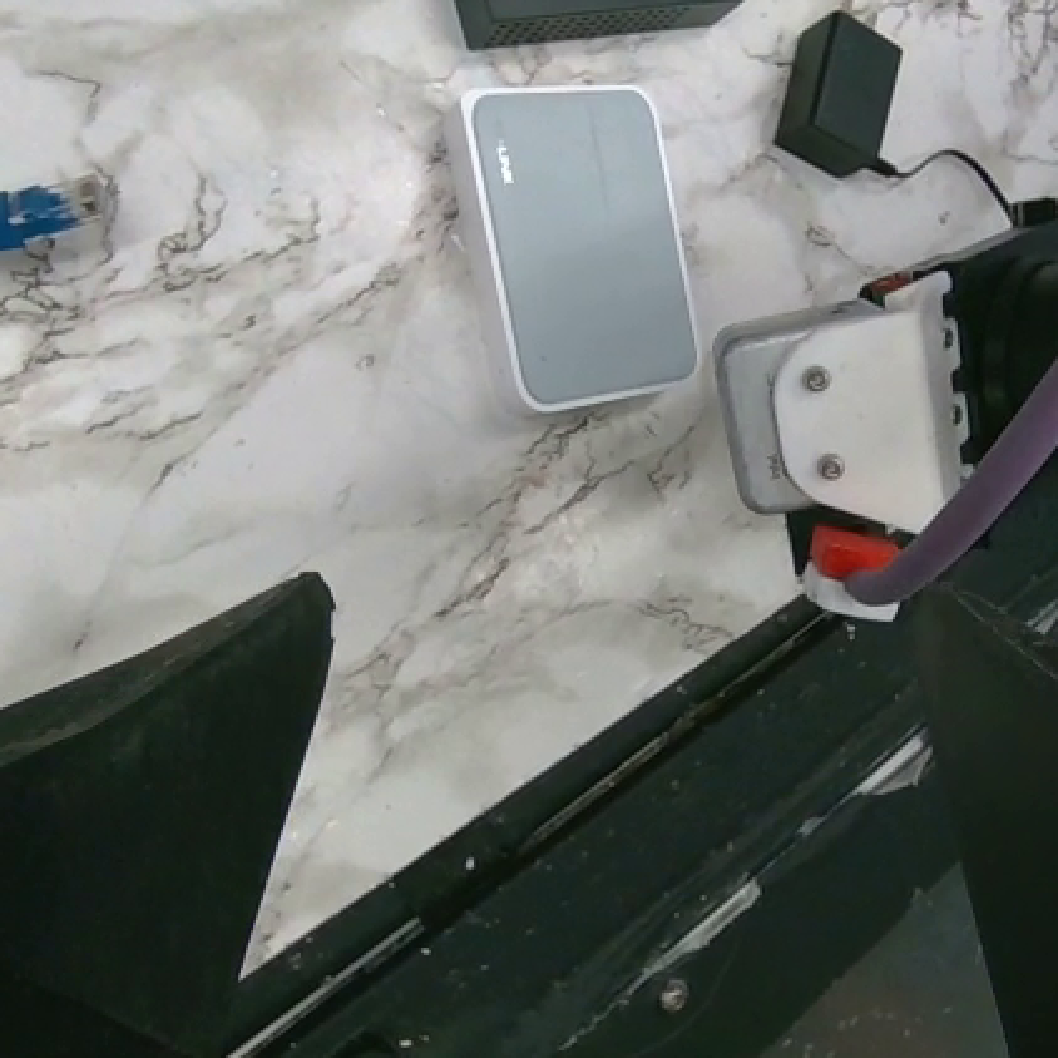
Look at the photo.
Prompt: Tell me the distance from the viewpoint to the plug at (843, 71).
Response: 366 mm

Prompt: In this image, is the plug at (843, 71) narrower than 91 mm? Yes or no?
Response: yes

